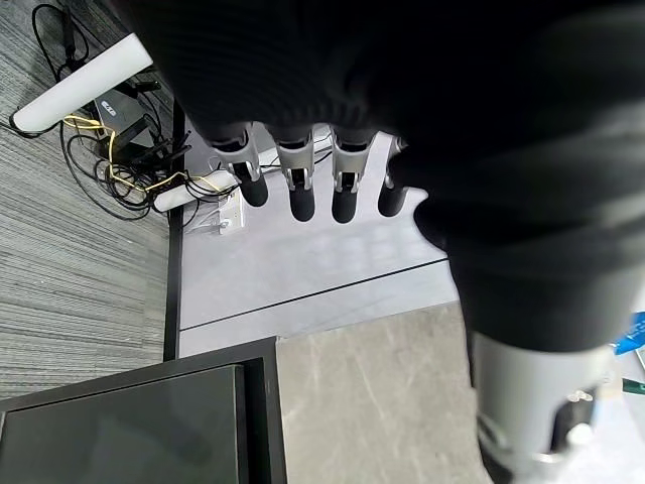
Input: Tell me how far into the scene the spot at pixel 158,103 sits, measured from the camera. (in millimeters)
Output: Estimated at 1051 millimeters.
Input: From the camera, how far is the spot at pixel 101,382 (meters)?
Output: It's about 0.324 meters away.
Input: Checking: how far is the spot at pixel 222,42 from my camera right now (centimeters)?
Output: 5.3 centimeters from the camera.
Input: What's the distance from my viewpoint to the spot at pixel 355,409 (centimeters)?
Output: Approximately 24.7 centimeters.
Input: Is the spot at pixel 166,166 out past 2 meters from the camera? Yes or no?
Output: No.
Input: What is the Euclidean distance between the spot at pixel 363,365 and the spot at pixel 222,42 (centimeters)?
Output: Best guess: 24.0 centimeters.
